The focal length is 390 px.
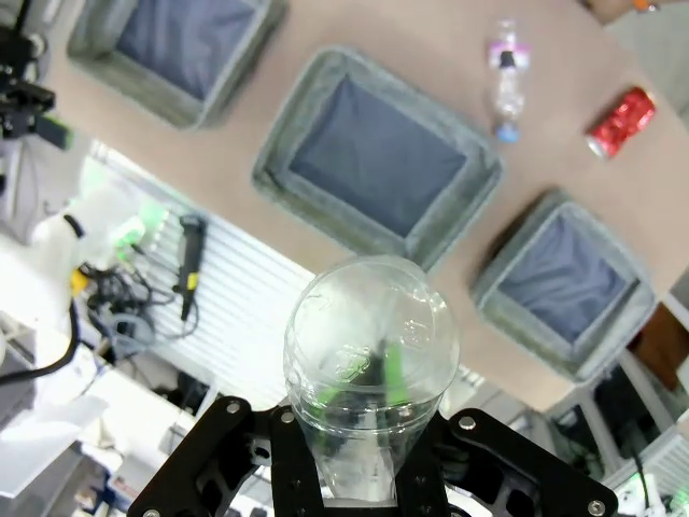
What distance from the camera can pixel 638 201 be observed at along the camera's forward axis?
51.8 centimetres

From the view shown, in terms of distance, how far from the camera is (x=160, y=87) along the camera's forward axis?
0.520 m

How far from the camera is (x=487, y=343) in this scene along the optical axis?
0.670 m

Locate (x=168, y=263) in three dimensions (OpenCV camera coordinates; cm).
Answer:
(-38.4, -1.0, 81.6)

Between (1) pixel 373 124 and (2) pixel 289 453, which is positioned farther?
(1) pixel 373 124

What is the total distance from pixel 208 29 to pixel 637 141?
680mm

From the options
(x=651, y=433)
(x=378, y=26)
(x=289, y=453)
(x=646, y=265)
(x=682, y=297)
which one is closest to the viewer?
(x=289, y=453)

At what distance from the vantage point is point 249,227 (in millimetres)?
623

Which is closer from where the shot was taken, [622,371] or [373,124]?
[373,124]

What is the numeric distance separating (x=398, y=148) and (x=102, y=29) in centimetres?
51.9

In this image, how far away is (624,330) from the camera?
0.554 meters

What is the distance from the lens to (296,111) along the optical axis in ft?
1.685

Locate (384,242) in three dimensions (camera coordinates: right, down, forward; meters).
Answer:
(0.064, -0.038, 0.598)

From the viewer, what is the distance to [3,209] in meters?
1.599

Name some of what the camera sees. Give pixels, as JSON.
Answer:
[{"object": "crushed clear bottle", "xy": [371, 324]}]

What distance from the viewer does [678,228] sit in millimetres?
523

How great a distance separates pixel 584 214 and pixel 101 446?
55.73 inches
